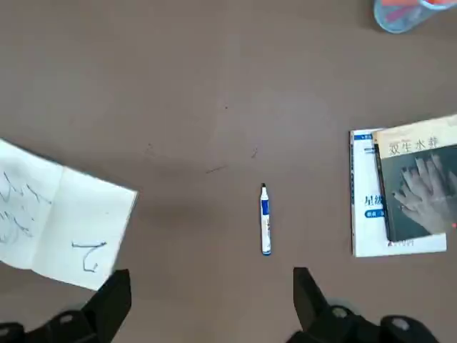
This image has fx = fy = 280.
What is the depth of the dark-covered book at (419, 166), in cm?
51.2
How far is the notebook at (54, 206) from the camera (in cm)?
53.7
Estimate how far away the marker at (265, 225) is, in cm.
53.3
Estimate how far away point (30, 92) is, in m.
0.496
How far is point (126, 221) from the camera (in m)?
0.518
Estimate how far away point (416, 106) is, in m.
0.502
